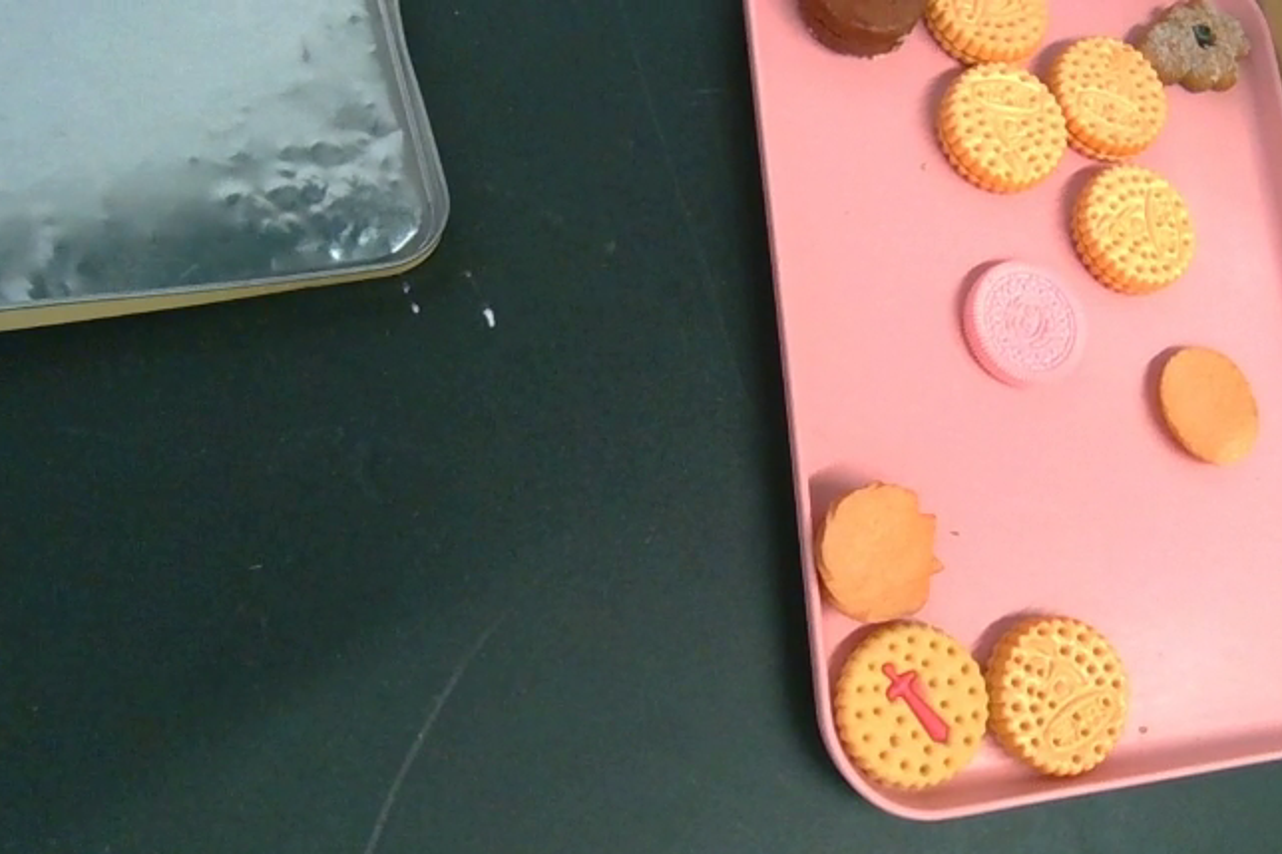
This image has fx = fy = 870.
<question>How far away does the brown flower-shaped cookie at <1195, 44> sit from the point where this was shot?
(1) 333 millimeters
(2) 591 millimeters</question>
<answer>(1)</answer>
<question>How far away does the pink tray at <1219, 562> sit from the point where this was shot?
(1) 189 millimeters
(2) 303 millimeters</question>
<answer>(2)</answer>
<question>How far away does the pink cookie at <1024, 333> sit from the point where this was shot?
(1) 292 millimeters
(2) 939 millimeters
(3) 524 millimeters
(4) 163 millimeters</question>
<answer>(1)</answer>
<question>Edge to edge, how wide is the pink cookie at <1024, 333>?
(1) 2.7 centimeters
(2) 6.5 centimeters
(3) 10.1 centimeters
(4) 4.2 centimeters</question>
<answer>(4)</answer>
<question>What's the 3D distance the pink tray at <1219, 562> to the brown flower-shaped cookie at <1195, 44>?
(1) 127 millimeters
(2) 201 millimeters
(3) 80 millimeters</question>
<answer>(2)</answer>
